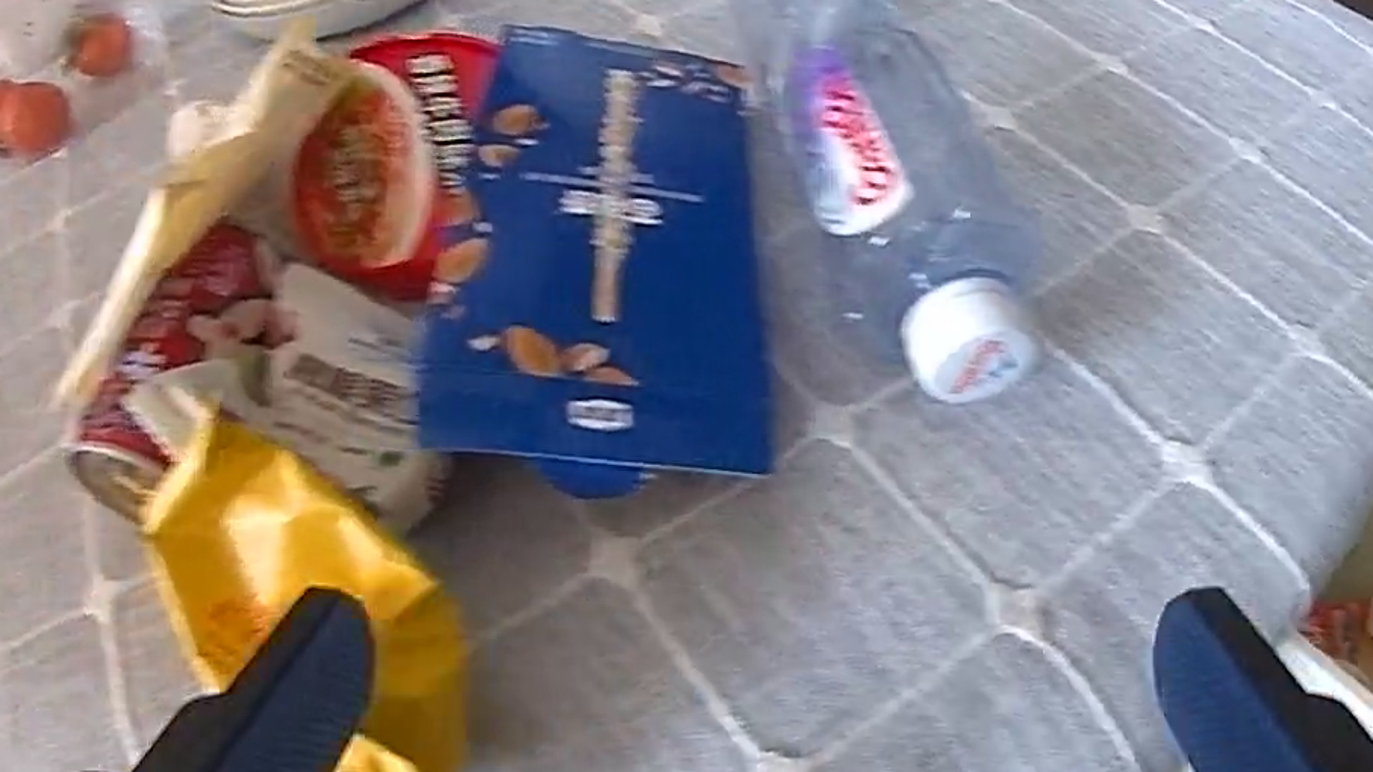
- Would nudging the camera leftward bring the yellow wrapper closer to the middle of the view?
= yes
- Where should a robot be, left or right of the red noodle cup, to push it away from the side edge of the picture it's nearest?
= left
